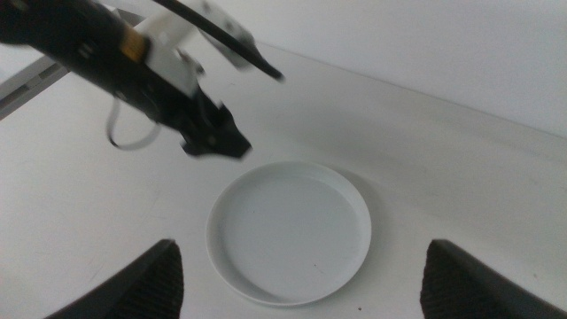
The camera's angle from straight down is 40 degrees.
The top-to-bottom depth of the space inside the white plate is 1.2cm.
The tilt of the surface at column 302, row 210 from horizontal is 1 degree.
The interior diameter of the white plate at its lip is 18.0cm.
